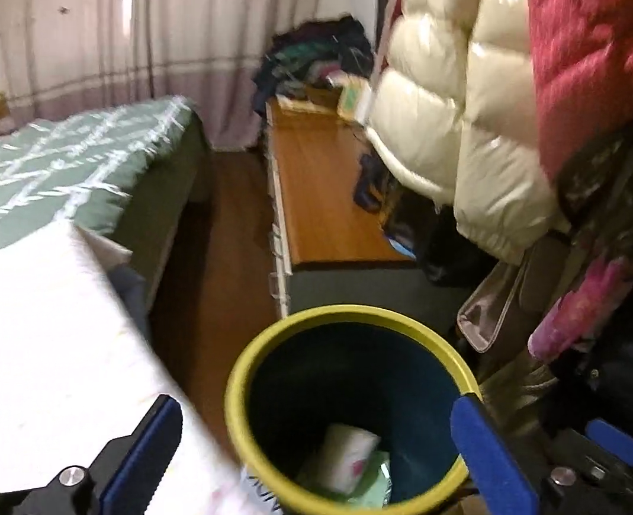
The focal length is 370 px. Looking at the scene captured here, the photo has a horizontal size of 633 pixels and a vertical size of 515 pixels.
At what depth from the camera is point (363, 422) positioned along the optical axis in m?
0.449

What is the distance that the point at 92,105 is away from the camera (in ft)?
7.816

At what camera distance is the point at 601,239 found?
0.913 feet

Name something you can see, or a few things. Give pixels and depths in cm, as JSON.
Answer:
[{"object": "wooden desk", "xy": [327, 198], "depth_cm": 91.3}, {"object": "trash bin", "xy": [257, 364], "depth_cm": 33.6}, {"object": "green checked bed", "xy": [20, 186], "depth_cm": 97.4}]

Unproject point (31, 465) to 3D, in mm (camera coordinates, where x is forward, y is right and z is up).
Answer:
(165, -204, -138)

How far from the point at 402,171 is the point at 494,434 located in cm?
42.1

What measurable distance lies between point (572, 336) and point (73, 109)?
3321 millimetres

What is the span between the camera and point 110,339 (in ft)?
0.888

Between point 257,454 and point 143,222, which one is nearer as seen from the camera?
point 257,454

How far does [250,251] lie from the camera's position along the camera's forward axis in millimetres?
1757

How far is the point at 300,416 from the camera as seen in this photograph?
42.2 centimetres

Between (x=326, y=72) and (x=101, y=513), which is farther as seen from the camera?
(x=326, y=72)

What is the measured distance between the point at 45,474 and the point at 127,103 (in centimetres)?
299.4

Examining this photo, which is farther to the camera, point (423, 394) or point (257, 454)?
point (423, 394)

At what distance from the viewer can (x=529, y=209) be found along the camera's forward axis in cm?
31.6

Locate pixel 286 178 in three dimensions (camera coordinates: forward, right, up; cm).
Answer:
(100.9, -8.2, 22.4)

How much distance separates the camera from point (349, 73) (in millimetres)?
1824

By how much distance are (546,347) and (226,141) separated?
9.341ft
